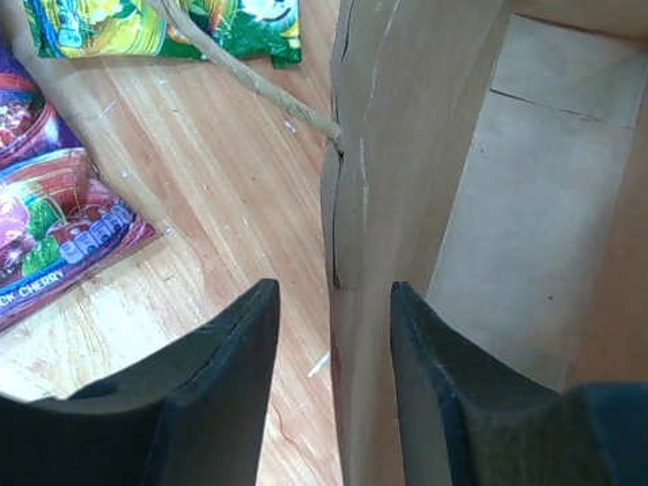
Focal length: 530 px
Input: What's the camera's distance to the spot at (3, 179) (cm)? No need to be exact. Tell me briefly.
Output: Seen from the camera, the spot at (3, 179) lies at a depth of 25 cm.
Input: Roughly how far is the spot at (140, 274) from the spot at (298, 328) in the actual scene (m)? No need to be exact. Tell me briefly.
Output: Between the spot at (140, 274) and the spot at (298, 328), the distance is 0.10 m.
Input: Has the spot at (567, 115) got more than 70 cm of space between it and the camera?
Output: nope
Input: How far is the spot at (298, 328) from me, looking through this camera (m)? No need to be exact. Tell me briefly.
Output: The spot at (298, 328) sits 0.35 m from the camera.
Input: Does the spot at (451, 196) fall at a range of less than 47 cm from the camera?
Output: yep
